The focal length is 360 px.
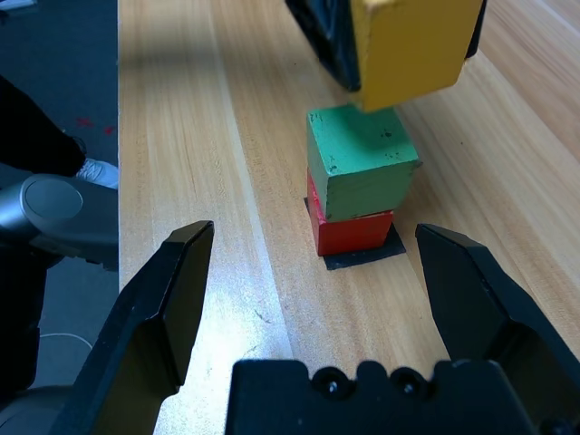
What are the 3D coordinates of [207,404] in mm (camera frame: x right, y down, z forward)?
(-39, 95, 179)

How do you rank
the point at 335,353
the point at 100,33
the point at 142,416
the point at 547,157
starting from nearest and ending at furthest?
the point at 142,416 → the point at 335,353 → the point at 547,157 → the point at 100,33

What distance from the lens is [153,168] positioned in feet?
0.843

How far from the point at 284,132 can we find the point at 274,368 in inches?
8.94

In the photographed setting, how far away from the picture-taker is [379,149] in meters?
0.157

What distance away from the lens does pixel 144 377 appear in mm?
77

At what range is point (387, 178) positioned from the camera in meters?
0.161

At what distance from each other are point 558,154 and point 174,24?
1.145 ft

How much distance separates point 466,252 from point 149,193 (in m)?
0.208

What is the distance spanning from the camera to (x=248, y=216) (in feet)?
0.766

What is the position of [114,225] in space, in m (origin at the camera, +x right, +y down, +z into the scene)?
(-0.202, 0.010, 0.420)

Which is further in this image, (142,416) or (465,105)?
(465,105)

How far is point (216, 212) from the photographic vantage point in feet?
0.776

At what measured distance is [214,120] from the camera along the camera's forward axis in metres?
0.281

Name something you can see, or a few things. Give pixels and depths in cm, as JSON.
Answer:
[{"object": "yellow block", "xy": [412, 44], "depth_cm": 11.7}]

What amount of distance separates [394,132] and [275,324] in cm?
11.8

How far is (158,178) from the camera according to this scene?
252 mm

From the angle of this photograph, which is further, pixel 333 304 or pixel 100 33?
pixel 100 33
